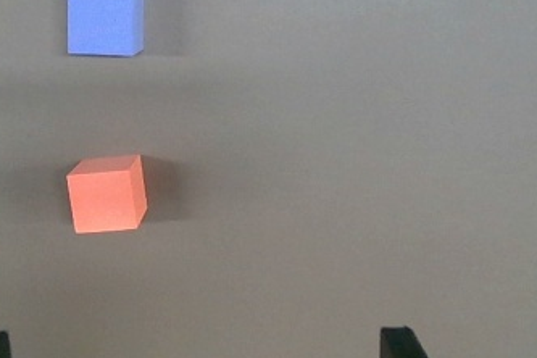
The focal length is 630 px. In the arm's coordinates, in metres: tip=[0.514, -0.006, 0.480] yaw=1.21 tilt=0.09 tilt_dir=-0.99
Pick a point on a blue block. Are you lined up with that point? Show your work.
Blue block: pixel (107, 16)
Going straight down, the gripper lands at: (246, 82)
Error right in the image ≈ -0.125 m
Error up in the image ≈ 0.069 m
Image right, in the arm's axes = (cos(yaw), sin(yaw)) = (cos(1.21), sin(1.21)) = (0.353, 0.936)
Image up, in the arm's axes = (-sin(yaw), cos(yaw)) = (-0.936, 0.353)
Move = error right * image right + error up * image up = -0.125 * (0.353, 0.936) + 0.069 * (-0.936, 0.353) = (-0.109, -0.093) m
Target = tip + move = (0.514, -0.006) + (-0.109, -0.093) = (0.405, -0.099) m
Distance to move = sqrt((-0.109)^2 + (-0.093)^2) = 0.143 m
Lined up (within 0.02 m)? 0.143 >= 0.02, so no
